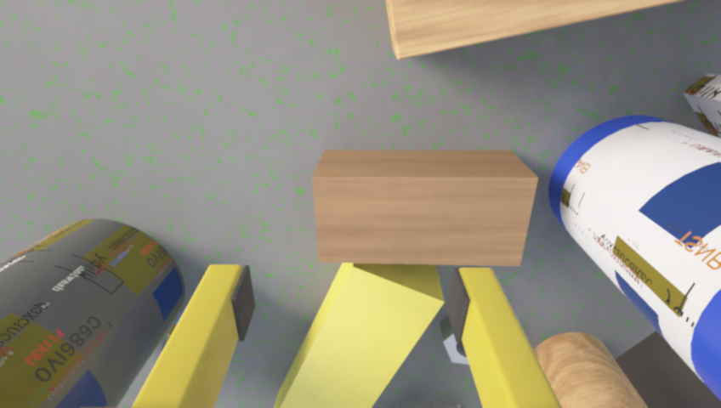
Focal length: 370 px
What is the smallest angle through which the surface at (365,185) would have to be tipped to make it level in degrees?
0 degrees.

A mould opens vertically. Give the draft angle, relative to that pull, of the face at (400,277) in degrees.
0 degrees.

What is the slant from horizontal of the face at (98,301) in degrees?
88 degrees.

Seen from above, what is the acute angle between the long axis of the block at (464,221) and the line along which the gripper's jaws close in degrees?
2 degrees.

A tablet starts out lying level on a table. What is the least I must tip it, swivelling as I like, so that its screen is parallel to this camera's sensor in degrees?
26 degrees.

